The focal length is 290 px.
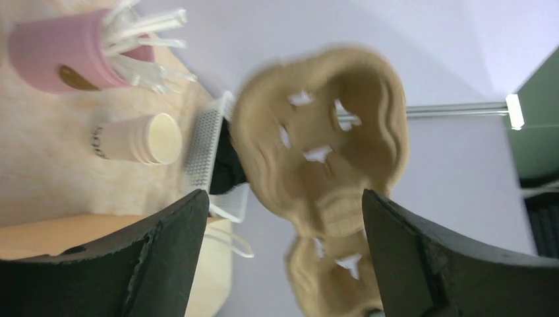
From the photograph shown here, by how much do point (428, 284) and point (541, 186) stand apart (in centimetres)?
307.0

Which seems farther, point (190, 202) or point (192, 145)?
point (192, 145)

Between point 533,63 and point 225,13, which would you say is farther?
point 533,63

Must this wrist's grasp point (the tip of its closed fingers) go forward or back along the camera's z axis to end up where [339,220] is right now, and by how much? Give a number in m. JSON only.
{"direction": "forward", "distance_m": 0.046}

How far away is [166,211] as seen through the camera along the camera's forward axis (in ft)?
0.36

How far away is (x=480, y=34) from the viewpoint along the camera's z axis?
2.158 feet

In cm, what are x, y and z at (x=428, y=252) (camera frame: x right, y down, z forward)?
(4.1, 2.7, 8.0)

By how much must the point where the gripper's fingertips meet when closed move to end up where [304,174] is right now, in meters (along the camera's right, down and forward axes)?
(0.014, -0.009, 0.042)

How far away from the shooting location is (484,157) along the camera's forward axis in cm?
86.2

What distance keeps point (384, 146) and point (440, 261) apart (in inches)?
4.29

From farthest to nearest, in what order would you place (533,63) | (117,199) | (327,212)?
(533,63), (117,199), (327,212)

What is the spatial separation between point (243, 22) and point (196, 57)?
0.622 ft

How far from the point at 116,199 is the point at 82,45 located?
31.2 cm

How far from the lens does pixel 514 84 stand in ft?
2.69

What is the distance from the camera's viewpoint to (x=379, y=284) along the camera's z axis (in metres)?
0.12

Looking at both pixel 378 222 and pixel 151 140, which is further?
pixel 151 140

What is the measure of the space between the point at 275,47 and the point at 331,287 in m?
0.64

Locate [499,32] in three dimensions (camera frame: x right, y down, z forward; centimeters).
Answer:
(49.6, -29.0, 64.9)

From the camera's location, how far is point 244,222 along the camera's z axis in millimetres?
1005

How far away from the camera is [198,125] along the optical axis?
0.83 meters

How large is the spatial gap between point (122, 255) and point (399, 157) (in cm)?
15.4

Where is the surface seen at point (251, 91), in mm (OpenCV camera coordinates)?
(-17, -35, 150)

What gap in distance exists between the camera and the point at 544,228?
2.20 metres

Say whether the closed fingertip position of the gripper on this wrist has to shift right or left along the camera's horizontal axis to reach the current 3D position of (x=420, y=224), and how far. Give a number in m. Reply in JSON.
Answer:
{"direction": "right", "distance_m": 0.046}

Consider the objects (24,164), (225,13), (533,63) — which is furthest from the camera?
(533,63)

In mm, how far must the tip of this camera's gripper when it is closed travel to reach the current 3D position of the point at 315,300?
122

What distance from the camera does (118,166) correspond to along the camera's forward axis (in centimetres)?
57.2
